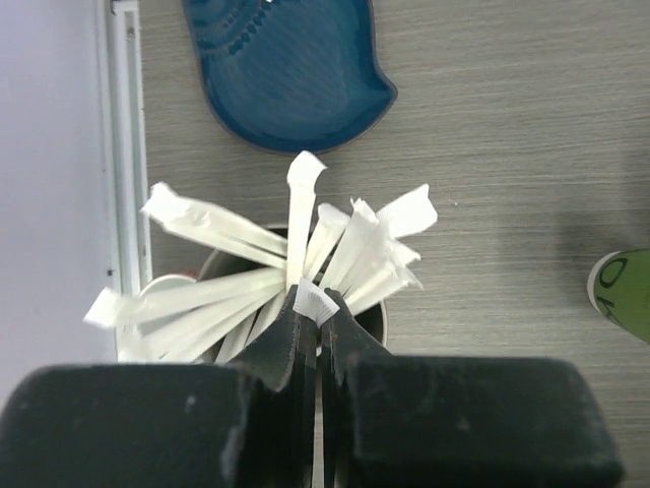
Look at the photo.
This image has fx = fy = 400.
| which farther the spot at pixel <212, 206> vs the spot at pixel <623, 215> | the spot at pixel <623, 215> |
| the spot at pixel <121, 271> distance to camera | 428 mm |
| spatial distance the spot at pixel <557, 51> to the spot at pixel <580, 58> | 20 mm |
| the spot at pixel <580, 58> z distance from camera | 330 mm |
